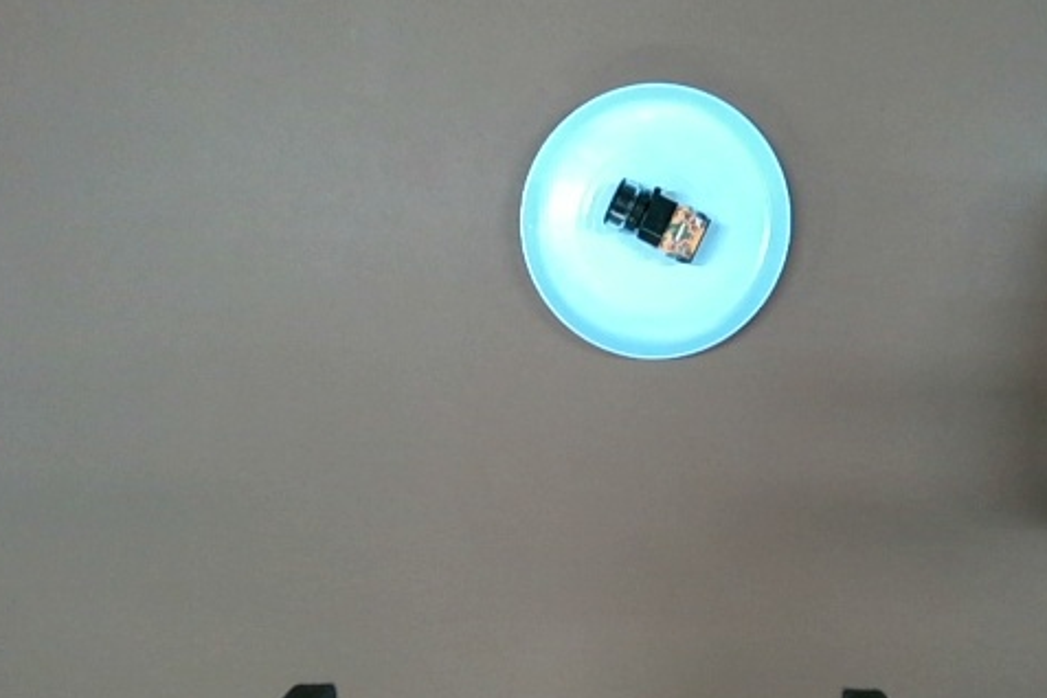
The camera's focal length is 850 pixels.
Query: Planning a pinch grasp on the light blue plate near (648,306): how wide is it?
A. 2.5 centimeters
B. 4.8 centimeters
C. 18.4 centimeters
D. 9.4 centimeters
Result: C
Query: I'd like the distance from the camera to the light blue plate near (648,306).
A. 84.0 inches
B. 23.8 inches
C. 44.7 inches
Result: B
